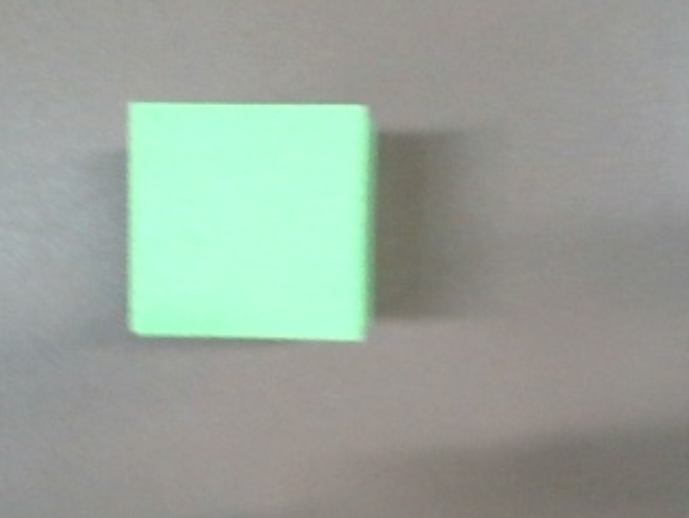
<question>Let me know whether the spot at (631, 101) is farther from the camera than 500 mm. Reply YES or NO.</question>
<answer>NO</answer>
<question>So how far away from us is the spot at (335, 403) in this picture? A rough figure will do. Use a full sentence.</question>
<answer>In this image, the depth of the spot at (335, 403) is roughly 28 cm.</answer>
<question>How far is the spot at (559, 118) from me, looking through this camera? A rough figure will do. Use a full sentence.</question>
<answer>The camera sees the spot at (559, 118) at a depth of 27 cm.</answer>
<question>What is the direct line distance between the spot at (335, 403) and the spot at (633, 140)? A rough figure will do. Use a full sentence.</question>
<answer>The spot at (633, 140) lies at a distance from the spot at (335, 403) of about 13 cm.</answer>
